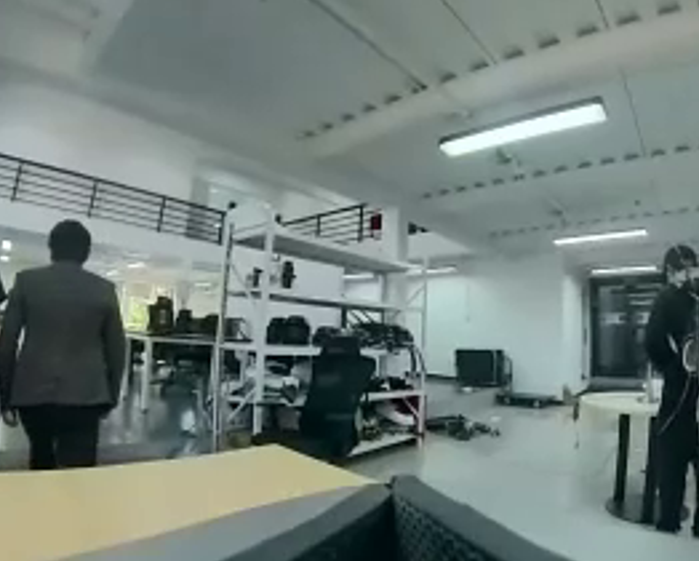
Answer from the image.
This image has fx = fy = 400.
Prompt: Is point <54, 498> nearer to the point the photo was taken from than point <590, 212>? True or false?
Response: True

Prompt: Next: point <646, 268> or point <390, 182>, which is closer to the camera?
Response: Point <390, 182>

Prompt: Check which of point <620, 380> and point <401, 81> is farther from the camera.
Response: Point <620, 380>

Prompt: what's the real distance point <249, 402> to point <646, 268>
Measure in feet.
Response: 18.5 ft

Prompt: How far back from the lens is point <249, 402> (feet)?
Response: 8.5 ft

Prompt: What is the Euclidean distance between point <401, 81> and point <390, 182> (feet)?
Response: 5.8 ft

